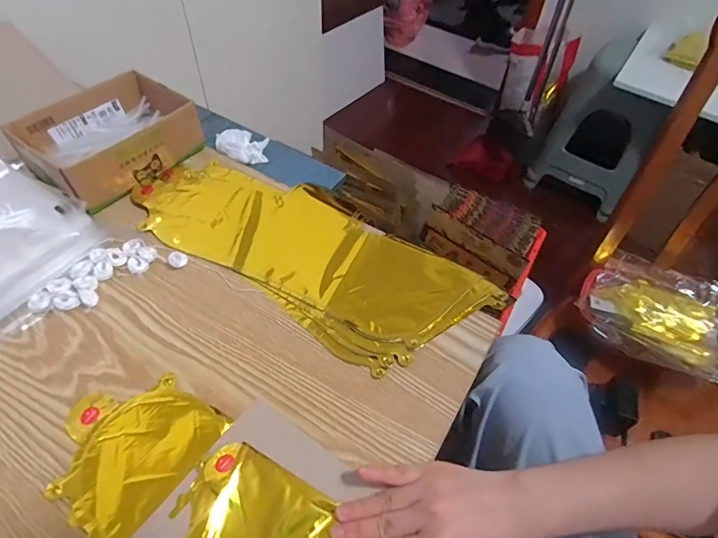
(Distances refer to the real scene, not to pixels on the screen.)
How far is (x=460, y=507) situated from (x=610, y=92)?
166.6 centimetres

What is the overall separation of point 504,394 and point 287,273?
0.259 metres

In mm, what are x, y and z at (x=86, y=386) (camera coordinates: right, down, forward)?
(-248, 107, 405)

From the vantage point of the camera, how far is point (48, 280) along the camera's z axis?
46.7 cm

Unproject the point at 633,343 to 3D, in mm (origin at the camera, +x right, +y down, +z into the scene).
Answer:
(488, 132, 770)

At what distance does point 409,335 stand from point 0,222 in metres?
0.476

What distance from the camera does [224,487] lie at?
34.8 centimetres

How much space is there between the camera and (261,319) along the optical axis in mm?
458

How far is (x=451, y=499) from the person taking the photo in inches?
12.90

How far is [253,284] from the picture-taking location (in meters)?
0.483

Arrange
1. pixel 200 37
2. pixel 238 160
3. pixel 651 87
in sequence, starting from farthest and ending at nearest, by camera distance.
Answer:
pixel 651 87, pixel 200 37, pixel 238 160

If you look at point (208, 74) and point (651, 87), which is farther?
point (651, 87)

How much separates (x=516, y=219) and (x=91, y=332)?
2.560 feet

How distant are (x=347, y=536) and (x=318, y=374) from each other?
0.457 ft

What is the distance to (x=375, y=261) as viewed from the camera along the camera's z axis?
1.638 feet

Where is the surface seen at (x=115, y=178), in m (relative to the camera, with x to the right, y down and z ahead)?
(-0.293, -0.109, 0.534)

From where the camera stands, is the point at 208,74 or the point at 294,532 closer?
the point at 294,532

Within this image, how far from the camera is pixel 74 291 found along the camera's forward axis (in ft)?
1.509

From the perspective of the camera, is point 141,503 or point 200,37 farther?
point 200,37

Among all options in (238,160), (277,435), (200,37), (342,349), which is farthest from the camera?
(200,37)

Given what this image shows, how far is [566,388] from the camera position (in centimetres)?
44.0

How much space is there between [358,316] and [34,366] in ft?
1.017

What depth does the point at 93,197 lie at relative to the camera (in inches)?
20.50
